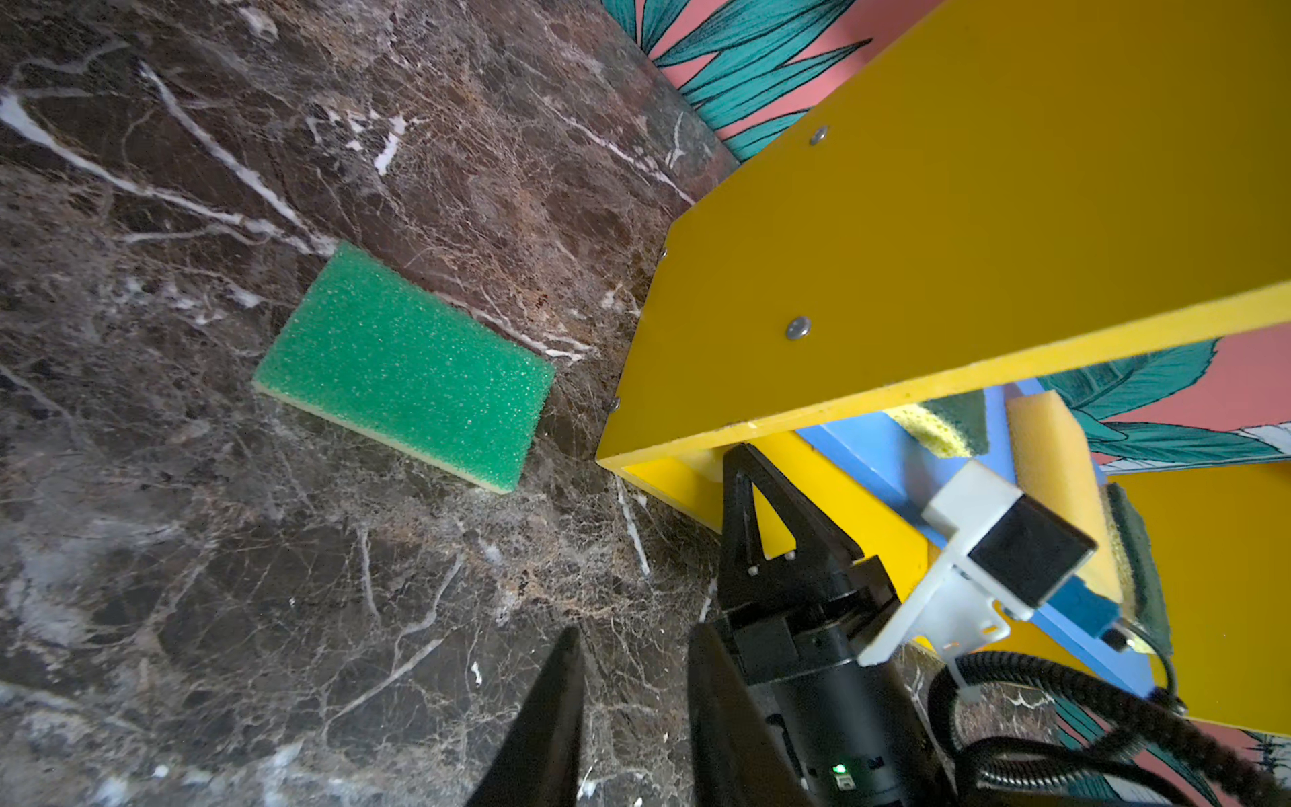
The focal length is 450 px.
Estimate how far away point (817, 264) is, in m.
0.199
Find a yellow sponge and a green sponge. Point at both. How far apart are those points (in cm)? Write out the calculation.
Yellow sponge: at (1051, 446), depth: about 29.0 cm
Green sponge: at (378, 360), depth: about 20.0 cm
Offset across the image: about 38.3 cm
Depth offset = 29.0 - 20.0 = 9.0 cm
Distance = sqrt(offset across the image^2 + depth offset^2) = sqrt(38.3^2 + 9.0^2) = 39.3 cm
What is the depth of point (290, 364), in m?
0.181
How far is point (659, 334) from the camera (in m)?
0.290
